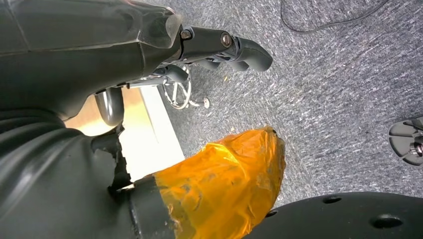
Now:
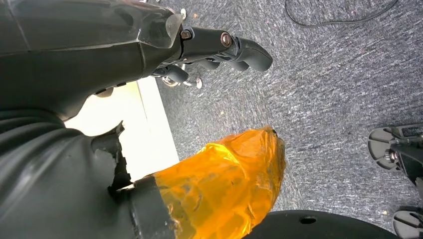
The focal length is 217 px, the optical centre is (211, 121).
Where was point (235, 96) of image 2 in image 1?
[243, 111]
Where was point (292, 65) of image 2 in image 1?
[296, 72]
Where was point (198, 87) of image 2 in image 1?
[206, 107]
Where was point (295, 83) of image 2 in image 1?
[302, 89]
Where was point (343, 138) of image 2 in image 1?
[361, 138]
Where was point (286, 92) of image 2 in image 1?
[294, 100]
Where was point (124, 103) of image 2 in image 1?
[136, 131]
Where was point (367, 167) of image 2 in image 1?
[394, 166]
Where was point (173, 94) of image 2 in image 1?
[182, 117]
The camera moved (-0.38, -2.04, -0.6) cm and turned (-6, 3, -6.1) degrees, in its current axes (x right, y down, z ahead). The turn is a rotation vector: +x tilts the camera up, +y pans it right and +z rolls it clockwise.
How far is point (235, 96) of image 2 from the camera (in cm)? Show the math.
In image 1: (243, 111)
Lens distortion: small
Corrected for the turn = (243, 111) rotated by (6, -3, 6.1) degrees = (234, 91)
Disparity in y = 91 - 96 = -5 px, too small to triangulate
Depth ≈ 87.5 cm
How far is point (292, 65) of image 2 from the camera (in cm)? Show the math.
In image 1: (296, 72)
Lens distortion: small
Corrected for the turn = (296, 72) rotated by (6, -3, 6.1) degrees = (291, 58)
Disparity in y = 58 - 65 = -7 px, too small to triangulate
Depth ≈ 64.9 cm
